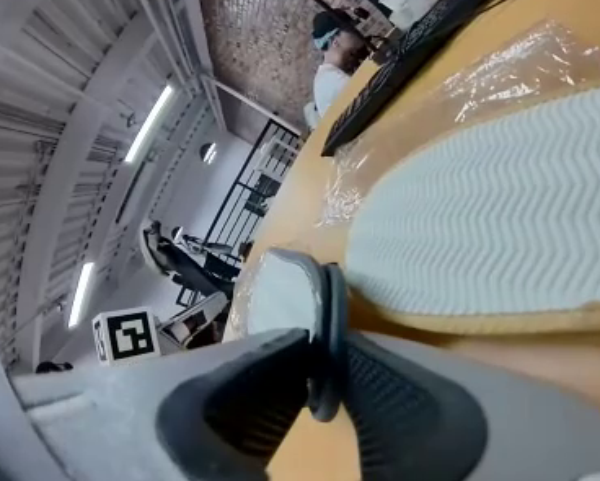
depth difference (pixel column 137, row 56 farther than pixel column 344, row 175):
69.6 inches
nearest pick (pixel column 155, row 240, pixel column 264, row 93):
pixel column 155, row 240
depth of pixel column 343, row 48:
36.8 inches
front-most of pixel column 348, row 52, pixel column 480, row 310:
pixel column 480, row 310
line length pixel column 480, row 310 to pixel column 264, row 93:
179.0 inches
